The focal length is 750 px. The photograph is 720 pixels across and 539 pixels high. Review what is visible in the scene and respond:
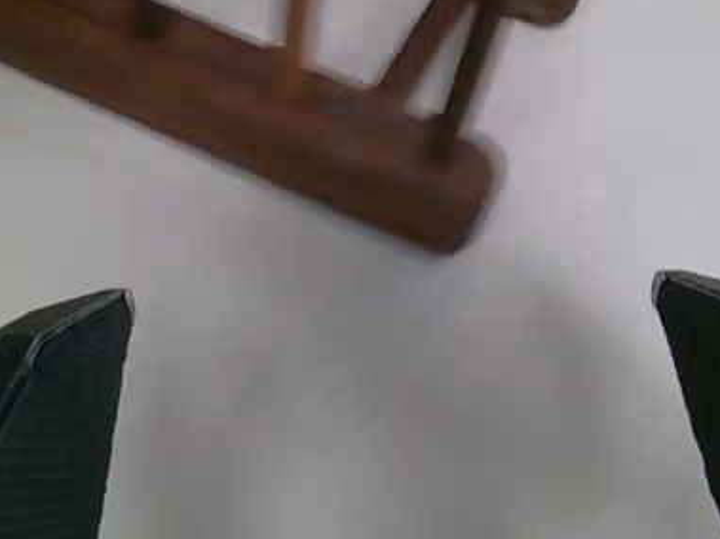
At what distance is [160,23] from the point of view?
0.585 feet

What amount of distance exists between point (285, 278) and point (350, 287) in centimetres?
1.4

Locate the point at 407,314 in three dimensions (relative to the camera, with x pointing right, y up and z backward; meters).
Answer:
(0.010, -0.010, -0.166)

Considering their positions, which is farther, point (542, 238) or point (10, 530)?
point (542, 238)

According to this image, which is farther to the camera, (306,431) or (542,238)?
(542,238)

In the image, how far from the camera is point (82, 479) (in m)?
0.081

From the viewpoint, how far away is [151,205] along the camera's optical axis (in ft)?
0.564

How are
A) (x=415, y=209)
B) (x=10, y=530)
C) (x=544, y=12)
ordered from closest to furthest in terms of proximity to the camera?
(x=10, y=530), (x=415, y=209), (x=544, y=12)

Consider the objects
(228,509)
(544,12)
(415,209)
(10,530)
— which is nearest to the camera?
(10,530)

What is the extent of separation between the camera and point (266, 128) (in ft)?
0.560

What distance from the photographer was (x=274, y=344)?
0.155m

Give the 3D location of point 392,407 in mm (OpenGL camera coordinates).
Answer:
(6, -28, -151)

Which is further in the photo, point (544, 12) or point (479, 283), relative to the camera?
point (544, 12)

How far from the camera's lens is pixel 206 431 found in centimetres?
13.9

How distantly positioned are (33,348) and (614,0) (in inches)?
9.13

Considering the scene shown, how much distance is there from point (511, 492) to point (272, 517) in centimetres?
4.6

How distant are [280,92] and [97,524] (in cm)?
11.4

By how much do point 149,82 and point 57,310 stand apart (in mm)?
102

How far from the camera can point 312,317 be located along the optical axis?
0.528 feet

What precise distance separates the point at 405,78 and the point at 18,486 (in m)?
0.146

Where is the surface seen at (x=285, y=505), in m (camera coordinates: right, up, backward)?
(-0.013, -0.043, -0.135)

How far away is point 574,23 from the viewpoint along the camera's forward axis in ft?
0.784

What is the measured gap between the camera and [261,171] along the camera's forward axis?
0.181m
